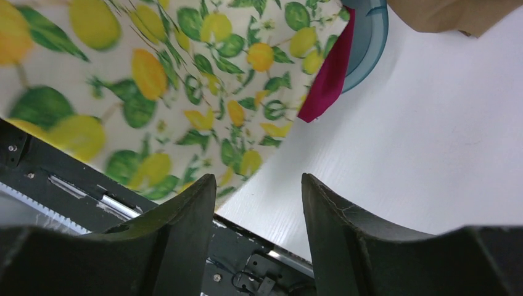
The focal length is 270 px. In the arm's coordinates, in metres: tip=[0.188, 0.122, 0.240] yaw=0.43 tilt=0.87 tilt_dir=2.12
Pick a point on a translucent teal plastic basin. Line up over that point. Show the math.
Translucent teal plastic basin: pixel (371, 26)
Spot straight below the gripper: (283, 156)
Error right in the image ≈ 0.101 m
Error up in the image ≈ 0.145 m
Image right, in the arm's axes = (cos(yaw), sin(yaw)) = (cos(0.43), sin(0.43)) = (0.909, 0.417)
Image up, in the arm's axes = (-sin(yaw), cos(yaw)) = (-0.417, 0.909)
Move = error right * image right + error up * image up = 0.101 * (0.909, 0.417) + 0.145 * (-0.417, 0.909) = (0.031, 0.174) m
New position = tip + move = (0.188, 0.122) + (0.031, 0.174) = (0.219, 0.296) m
Distance to move = sqrt(0.031^2 + 0.174^2) = 0.177 m
Lined up already (within 0.02 m)? 0.177 >= 0.02, so no
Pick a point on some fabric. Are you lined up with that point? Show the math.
Fabric: pixel (327, 86)
Spot straight below the gripper: (283, 156)
Error right in the image ≈ 0.052 m
Error up in the image ≈ 0.076 m
Image right, in the arm's axes = (cos(yaw), sin(yaw)) = (cos(0.43), sin(0.43)) = (0.909, 0.417)
Image up, in the arm's axes = (-sin(yaw), cos(yaw)) = (-0.417, 0.909)
Move = error right * image right + error up * image up = 0.052 * (0.909, 0.417) + 0.076 * (-0.417, 0.909) = (0.016, 0.091) m
New position = tip + move = (0.188, 0.122) + (0.016, 0.091) = (0.204, 0.213) m
Distance to move = sqrt(0.016^2 + 0.091^2) = 0.092 m
Lined up (within 0.02 m)? 0.092 >= 0.02, so no
